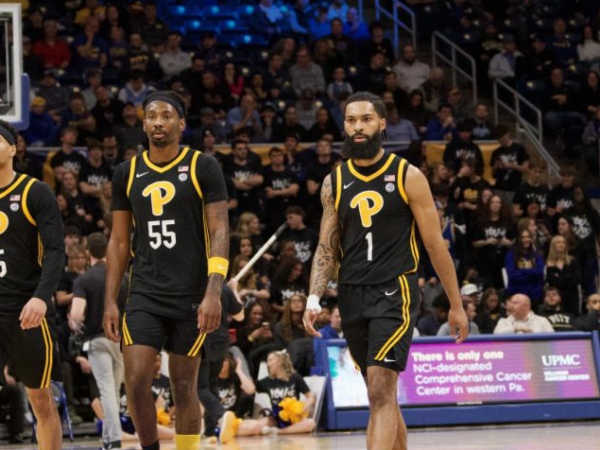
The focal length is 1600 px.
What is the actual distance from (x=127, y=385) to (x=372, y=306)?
1404 millimetres

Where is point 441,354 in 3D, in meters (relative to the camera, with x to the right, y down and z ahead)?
(1.62, 1.47, 18.24)

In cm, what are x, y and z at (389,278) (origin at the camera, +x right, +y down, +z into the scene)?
(48, 28, 852)

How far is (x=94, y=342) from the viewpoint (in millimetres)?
16063

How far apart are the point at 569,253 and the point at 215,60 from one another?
6.67m

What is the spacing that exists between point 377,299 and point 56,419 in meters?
1.99

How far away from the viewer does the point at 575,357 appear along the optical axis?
18771mm

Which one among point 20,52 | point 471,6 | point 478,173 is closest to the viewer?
point 20,52

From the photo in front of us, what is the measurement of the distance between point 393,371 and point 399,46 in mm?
18938

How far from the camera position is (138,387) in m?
8.62

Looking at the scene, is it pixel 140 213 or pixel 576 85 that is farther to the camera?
pixel 576 85

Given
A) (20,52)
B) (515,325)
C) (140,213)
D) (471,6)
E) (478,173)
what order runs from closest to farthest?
(140,213), (20,52), (515,325), (478,173), (471,6)

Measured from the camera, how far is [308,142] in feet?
73.4

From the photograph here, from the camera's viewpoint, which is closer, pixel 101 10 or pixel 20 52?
pixel 20 52

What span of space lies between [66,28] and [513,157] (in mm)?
7167

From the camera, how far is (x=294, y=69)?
2403 centimetres

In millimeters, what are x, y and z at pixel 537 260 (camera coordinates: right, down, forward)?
(3001, 449, 20137)

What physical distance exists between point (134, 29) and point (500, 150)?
6.06 m

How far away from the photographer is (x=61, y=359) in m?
17.8

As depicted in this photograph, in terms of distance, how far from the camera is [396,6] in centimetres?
2714

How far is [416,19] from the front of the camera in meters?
27.7

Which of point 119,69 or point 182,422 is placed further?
point 119,69

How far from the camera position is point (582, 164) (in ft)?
80.9
